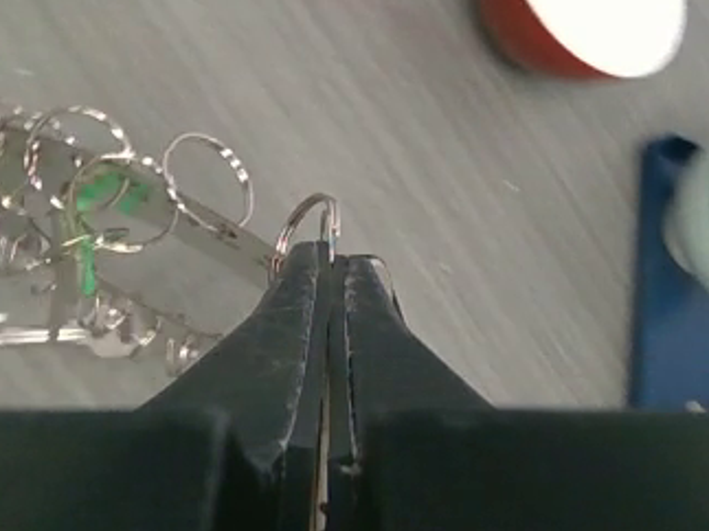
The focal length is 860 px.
[request] How much distance separates the camera from the point at [387, 349]?
[reply] 98 mm
[request] does the camera sit more than 660 mm from the point at [525, 110]
Answer yes or no.
[reply] no
[request] Identify the one closer to the camera: the point at [25, 25] or the point at [396, 51].
[reply] the point at [25, 25]
[request] distance from camera to the point at [473, 31]?
[reply] 449 mm
[request] If you measured straight from the point at [525, 110] to the point at [444, 284] with a ruler, what would you get?
[reply] 113 mm
